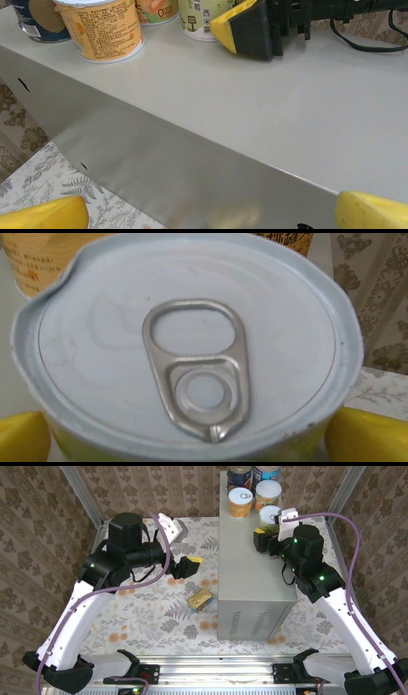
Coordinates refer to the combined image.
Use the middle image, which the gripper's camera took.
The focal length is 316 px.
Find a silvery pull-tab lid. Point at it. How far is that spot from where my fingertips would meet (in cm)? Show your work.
Where the fingertips would meet: pixel (188, 425), depth ~ 9.3 cm
Silvery pull-tab lid: pixel (190, 353), depth ~ 6.0 cm
Ahead = object depth - fingertip depth = 6.0 - 9.3 = -3.3 cm
Right of the fingertips ~ 0.0 cm
Down from the fingertips ~ -2.6 cm
Total distance = sqrt(ahead**2 + right**2 + down**2) = sqrt((-3.3)**2 + 0.0**2 + (-2.6)**2) = 4.2 cm
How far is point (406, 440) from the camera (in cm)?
7.0
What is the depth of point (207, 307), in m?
0.071
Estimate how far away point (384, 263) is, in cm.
47.6
